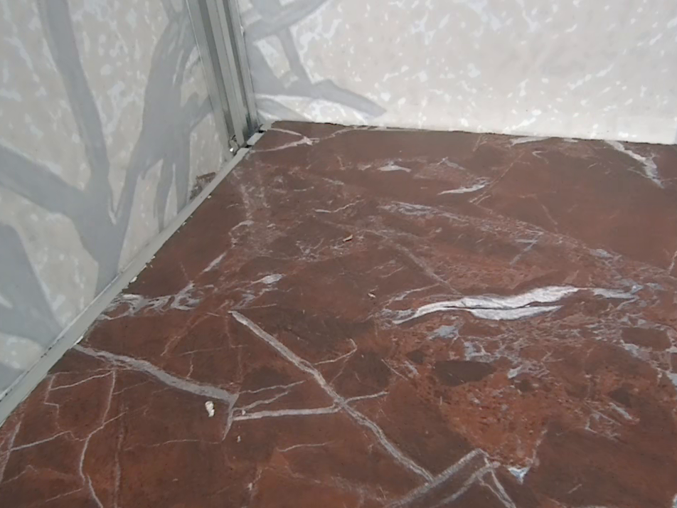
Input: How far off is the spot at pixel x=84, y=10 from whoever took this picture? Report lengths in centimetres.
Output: 34.1 cm
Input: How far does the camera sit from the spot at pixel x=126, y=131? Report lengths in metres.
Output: 0.386 m
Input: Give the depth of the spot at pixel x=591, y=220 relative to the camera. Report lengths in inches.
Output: 12.1 in
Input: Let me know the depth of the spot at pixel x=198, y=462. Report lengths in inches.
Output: 7.8 in
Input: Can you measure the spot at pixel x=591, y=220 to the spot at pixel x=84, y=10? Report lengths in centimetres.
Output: 35.7 cm
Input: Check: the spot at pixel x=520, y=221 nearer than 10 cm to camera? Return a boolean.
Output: false
